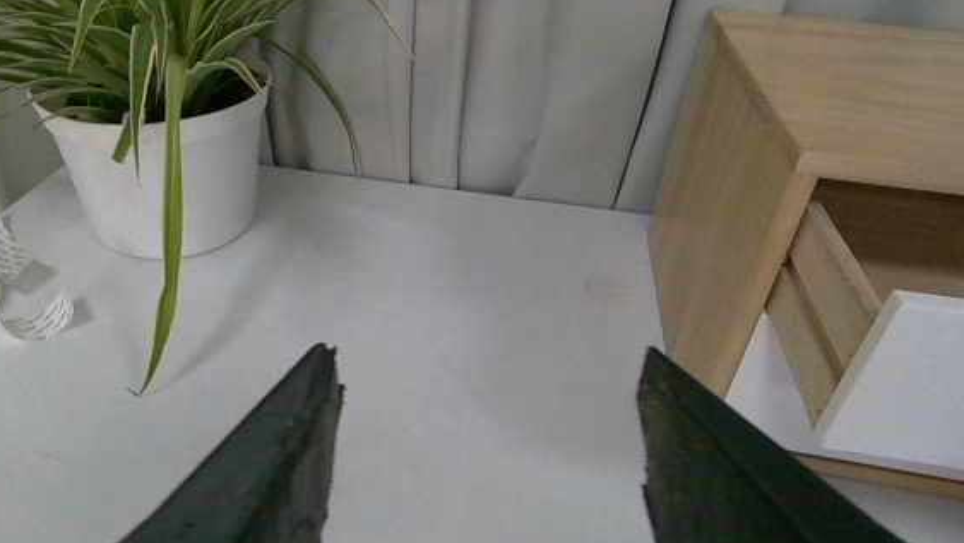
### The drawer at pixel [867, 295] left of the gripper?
No.

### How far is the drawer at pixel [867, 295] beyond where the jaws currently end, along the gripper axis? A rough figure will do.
About 0.15 metres along the axis.

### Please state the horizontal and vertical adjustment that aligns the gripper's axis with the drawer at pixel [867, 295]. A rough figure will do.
Shift 0.17 metres to the right and 0.09 metres down.

